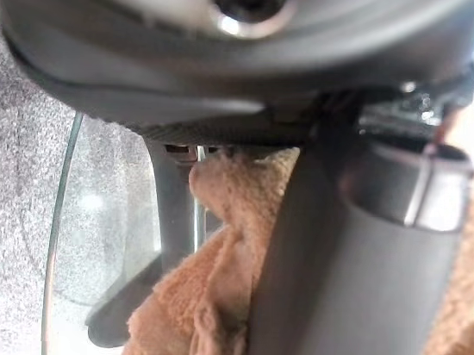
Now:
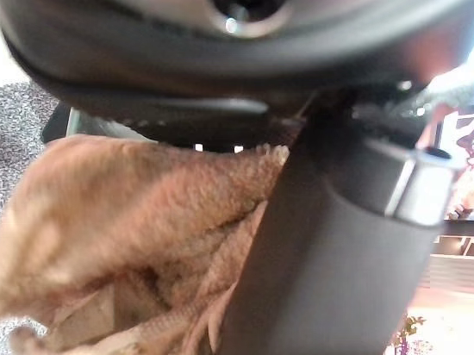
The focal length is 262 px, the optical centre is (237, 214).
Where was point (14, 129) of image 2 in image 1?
hidden
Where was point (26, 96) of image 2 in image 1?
hidden
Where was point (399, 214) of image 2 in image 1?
moved
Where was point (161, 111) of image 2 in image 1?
on the gripper
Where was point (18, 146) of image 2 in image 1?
hidden
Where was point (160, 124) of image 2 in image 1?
on the gripper
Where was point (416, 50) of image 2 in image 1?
on the gripper
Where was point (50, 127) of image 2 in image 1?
hidden
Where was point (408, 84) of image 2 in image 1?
on the gripper
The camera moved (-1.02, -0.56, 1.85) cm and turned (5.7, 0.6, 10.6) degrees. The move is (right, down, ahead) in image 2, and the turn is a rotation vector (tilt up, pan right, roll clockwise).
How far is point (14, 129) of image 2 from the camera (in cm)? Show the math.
Same point in image 1: hidden, so can't triangulate
Estimated depth ≈ 49.1 cm
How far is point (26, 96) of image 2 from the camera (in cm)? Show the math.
Same point in image 1: hidden, so can't triangulate
Estimated depth ≈ 50.5 cm
